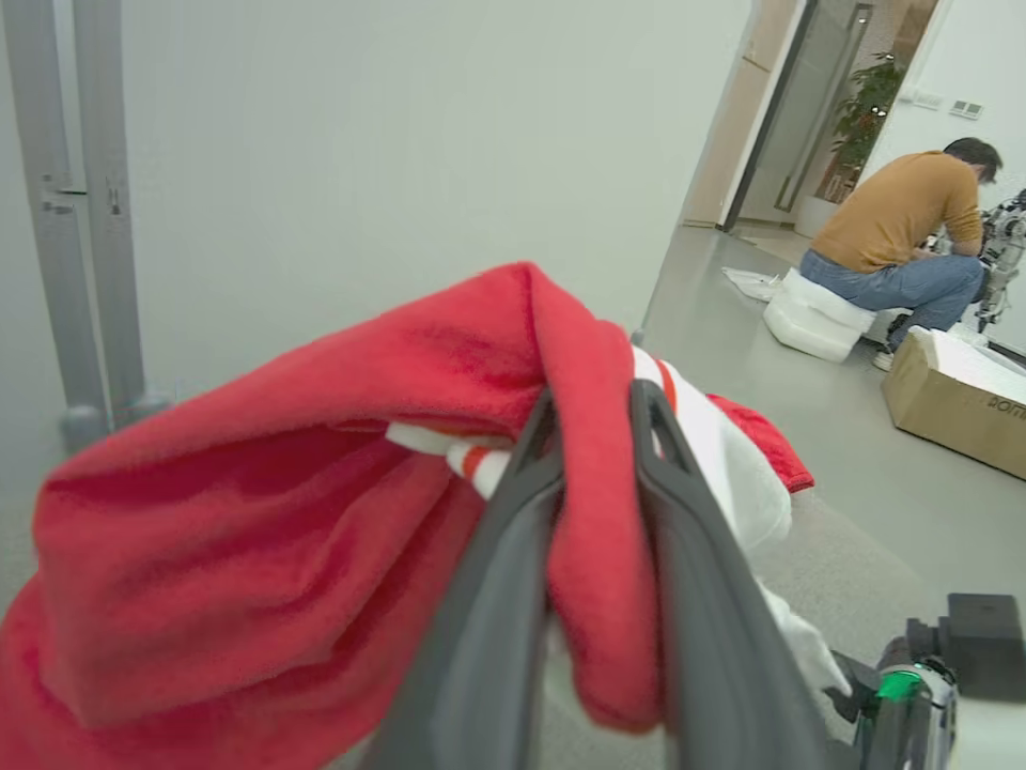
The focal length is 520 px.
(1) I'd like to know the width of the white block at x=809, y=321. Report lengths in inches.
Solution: 10.6 inches
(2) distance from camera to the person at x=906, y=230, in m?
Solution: 1.936 metres
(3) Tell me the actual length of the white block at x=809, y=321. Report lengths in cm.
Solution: 39.3 centimetres
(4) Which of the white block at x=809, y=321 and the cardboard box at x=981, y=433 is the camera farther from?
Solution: the white block
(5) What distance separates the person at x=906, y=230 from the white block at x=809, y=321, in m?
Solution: 0.477 metres
